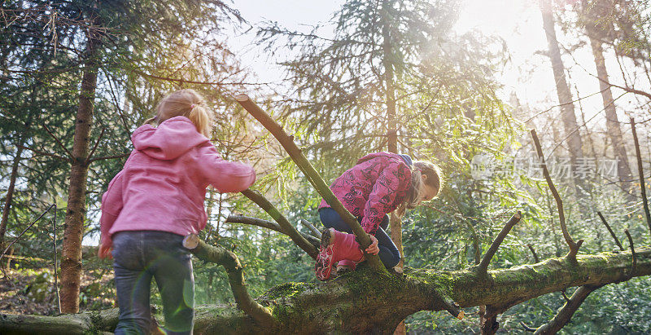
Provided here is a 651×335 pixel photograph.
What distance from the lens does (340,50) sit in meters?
5.44

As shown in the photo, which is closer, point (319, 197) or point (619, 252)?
point (619, 252)

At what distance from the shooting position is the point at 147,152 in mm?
1823

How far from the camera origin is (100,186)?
610cm

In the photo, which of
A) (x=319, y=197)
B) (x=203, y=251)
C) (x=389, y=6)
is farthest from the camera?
(x=319, y=197)

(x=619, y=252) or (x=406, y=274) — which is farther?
(x=619, y=252)

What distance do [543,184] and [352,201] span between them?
3895 mm

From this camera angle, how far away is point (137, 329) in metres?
1.65

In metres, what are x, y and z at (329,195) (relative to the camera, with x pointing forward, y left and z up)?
(1.98, -0.02, -0.14)

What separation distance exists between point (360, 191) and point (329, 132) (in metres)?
2.47

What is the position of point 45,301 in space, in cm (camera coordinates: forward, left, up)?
(848, 594, -284)

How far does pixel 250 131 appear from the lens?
6.13 m

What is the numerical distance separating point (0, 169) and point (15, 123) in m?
1.78

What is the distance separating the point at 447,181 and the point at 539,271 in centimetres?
223

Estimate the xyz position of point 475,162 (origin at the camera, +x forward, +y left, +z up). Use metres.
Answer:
(6.49, -2.44, 0.08)

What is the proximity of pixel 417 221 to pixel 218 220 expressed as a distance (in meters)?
3.53

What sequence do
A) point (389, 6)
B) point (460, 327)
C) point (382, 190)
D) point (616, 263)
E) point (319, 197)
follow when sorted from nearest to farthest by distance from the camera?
point (382, 190) → point (616, 263) → point (389, 6) → point (319, 197) → point (460, 327)

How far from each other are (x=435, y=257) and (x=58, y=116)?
21.1ft

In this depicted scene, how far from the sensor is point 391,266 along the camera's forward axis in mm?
2992

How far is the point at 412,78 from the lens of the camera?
5.30 metres

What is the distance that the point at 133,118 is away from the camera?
5355mm

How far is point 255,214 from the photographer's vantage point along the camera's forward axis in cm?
675

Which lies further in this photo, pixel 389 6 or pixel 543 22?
pixel 543 22
